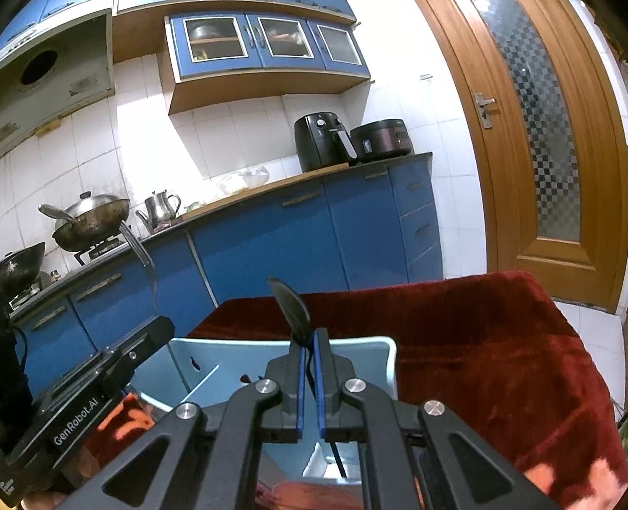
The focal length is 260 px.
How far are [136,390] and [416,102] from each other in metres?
1.53

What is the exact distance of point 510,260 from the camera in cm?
106.6

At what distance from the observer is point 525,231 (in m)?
0.95

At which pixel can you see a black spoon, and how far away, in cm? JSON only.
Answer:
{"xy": [292, 307], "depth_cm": 11.1}

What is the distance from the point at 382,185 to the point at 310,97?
0.81 meters

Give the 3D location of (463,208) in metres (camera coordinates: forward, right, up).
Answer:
(1.205, 0.807, 0.261)

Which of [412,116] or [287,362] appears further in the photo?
[412,116]

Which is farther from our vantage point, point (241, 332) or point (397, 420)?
point (241, 332)

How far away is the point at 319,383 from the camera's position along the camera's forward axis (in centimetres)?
8.1

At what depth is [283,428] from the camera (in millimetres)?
62

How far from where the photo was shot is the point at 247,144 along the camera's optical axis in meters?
1.19

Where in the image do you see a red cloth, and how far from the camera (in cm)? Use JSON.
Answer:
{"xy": [494, 349], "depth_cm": 19.6}

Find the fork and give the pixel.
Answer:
[140, 250]

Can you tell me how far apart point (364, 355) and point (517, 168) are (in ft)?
4.24

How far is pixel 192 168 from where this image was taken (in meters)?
1.04

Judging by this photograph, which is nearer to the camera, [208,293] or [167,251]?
[167,251]

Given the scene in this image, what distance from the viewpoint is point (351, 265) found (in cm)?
96.6

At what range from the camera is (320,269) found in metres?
0.88

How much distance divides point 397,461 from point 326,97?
5.766 ft

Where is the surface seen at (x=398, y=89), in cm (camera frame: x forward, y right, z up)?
(118.2, 48.0, 94.0)

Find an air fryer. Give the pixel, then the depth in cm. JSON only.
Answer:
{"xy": [320, 141], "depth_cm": 106.8}
